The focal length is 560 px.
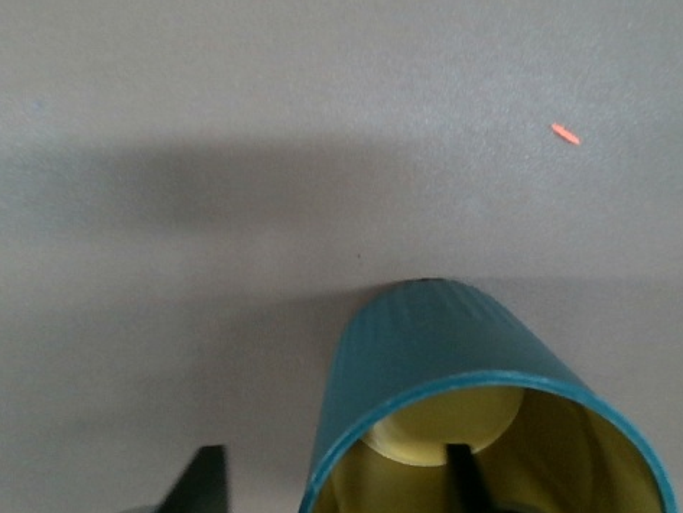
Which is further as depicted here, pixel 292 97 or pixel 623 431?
pixel 292 97

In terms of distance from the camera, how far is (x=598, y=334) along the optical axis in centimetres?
20.4

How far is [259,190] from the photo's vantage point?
0.20 metres

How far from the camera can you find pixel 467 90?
19.1 cm

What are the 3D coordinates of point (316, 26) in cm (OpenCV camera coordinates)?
(-0.8, -7.7, 18.9)

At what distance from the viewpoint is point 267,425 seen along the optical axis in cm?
21.5

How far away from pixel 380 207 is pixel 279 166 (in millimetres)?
38

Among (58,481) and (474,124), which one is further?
(58,481)

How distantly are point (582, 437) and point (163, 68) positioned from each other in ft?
0.58

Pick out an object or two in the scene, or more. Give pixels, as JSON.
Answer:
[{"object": "cup", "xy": [483, 453]}]

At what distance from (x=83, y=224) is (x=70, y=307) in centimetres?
3.1

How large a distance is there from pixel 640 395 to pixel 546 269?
0.208 feet

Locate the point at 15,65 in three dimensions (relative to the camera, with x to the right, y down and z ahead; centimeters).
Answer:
(-11.1, -6.5, 19.6)

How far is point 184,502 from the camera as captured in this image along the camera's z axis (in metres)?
0.13

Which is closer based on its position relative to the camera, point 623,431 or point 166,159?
point 623,431

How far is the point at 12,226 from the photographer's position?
0.676 feet

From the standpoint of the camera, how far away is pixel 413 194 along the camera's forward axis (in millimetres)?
198

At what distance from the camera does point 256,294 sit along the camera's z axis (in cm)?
20.7
